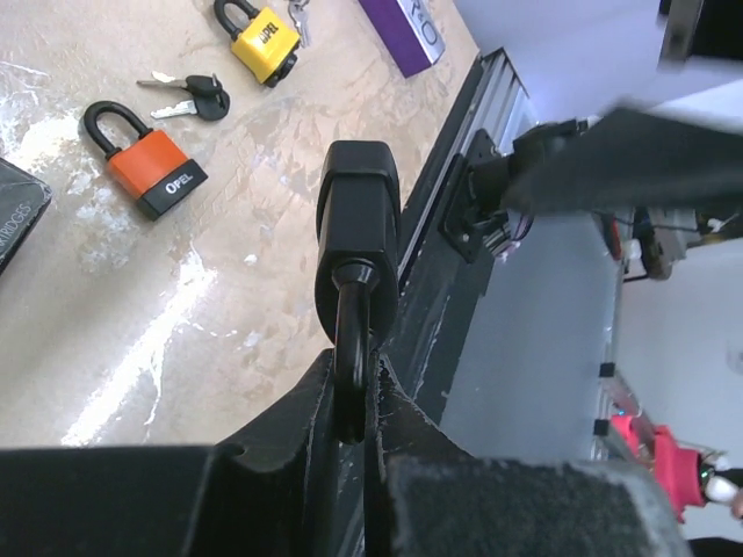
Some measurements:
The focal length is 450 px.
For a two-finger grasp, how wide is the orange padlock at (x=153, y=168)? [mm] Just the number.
40
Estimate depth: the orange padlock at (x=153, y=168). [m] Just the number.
0.274
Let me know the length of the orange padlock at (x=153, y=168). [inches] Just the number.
2.9
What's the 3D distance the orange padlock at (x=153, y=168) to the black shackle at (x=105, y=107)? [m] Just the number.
0.046
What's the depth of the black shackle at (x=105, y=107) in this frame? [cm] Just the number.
27.0
